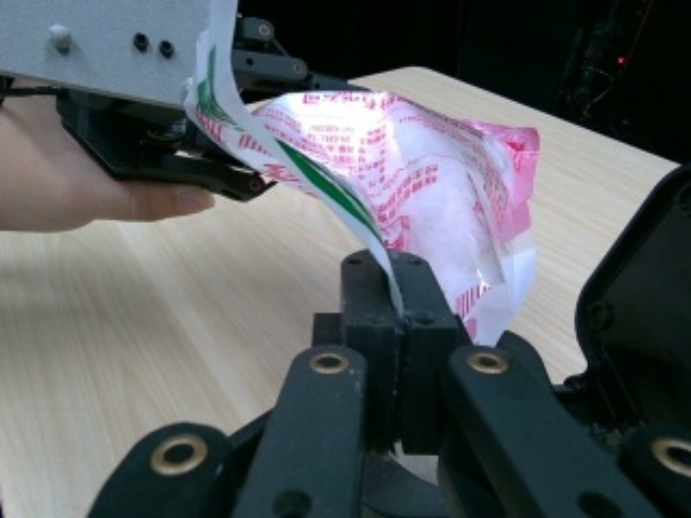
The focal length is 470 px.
depth of pixel <469, 70> relative to pixel <137, 33>, how much more
I need it in cm. 139.2
Which is the more faraway one, pixel <566, 337> or pixel <1, 169>? pixel <566, 337>
I want to know how far pixel <29, 415> is from the camera. I need it in cm. 24.2
In this picture, how far from the camera is pixel <622, 108> (cm)? 174.7
Give me the depth of pixel <119, 80>. I need it in cm. 13.3
If you stretched a string from pixel <622, 108> straight to pixel <29, 415>, how long would it be (cm)? 202.9
